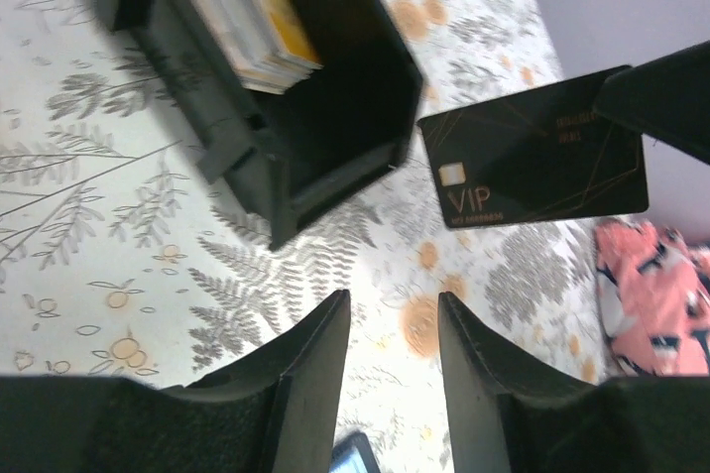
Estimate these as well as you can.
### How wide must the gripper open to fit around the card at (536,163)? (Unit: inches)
1.9

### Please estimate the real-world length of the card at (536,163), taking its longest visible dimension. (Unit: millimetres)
74

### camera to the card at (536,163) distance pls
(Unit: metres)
0.157

